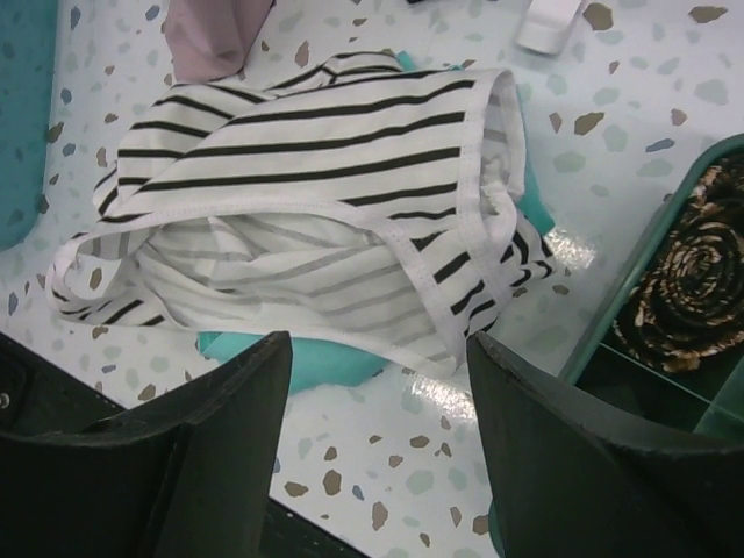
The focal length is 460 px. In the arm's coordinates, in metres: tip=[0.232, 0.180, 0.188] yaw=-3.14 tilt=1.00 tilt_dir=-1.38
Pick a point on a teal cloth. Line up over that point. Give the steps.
Teal cloth: pixel (321, 363)
Where the gripper would land: (441, 335)
Error right in the picture ≈ -0.084 m
Error up in the picture ≈ -0.020 m
Picture right, in the arm's axes = (cos(yaw), sin(yaw)) = (cos(-3.14), sin(-3.14)) = (-1.000, -0.002)
Picture up, in the arm's axes = (-sin(yaw), cos(yaw)) = (0.002, -1.000)
Move = error right · picture right + error up · picture up = -0.084 · (-1.000, -0.002) + (-0.020) · (0.002, -1.000) = (0.084, 0.020) m
Target = tip + move = (0.232, 0.180) + (0.084, 0.020) = (0.316, 0.200) m
Distance to move = √(0.084² + 0.020²) = 0.086 m
Lined up to begin with (within 0.02 m)? 0.086 ≥ 0.02, so no
